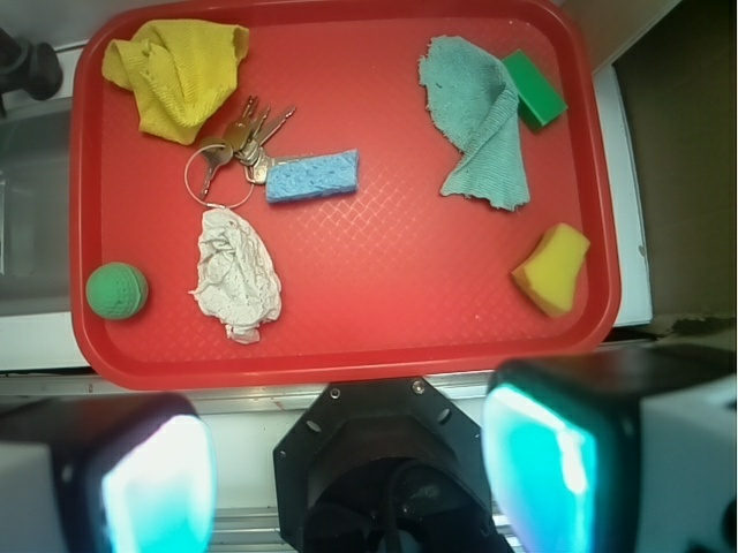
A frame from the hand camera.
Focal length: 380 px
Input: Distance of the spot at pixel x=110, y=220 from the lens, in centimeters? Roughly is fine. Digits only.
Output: 30
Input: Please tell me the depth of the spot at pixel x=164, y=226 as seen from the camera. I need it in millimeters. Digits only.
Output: 300
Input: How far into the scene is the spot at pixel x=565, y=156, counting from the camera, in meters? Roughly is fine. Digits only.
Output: 0.31
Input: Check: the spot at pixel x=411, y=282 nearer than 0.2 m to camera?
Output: Nope.
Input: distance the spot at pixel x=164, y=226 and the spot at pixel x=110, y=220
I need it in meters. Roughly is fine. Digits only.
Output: 0.05
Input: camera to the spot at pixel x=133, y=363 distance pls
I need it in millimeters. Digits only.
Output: 289
